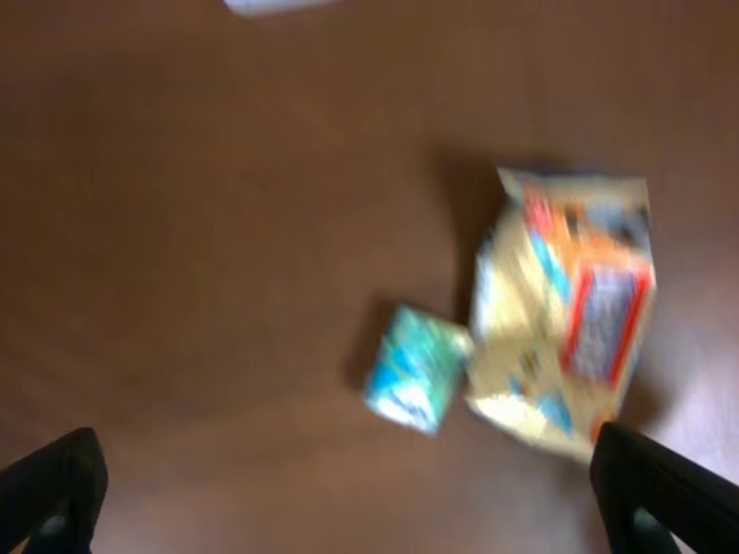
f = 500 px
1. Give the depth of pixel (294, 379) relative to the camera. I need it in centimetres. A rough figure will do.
38 centimetres
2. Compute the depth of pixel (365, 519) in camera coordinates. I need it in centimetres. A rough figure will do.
39 centimetres
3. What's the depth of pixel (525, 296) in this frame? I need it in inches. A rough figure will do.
14 inches
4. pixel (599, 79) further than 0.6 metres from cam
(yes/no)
no
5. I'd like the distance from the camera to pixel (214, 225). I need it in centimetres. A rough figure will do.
37 centimetres
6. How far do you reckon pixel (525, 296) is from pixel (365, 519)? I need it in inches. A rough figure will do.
8 inches
